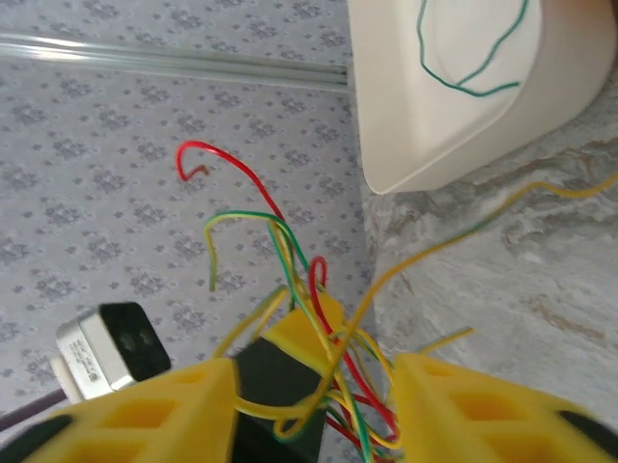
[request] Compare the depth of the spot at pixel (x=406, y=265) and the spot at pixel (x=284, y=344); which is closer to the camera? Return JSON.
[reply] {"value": "spot at pixel (x=284, y=344)"}
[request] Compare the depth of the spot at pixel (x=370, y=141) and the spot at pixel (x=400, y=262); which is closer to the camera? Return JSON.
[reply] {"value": "spot at pixel (x=370, y=141)"}
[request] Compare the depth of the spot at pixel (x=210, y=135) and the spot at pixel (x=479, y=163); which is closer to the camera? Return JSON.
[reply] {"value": "spot at pixel (x=479, y=163)"}
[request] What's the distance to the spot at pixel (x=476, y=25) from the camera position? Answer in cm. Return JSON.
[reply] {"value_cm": 36.2}
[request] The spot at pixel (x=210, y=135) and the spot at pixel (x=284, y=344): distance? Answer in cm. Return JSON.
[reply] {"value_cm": 60.1}
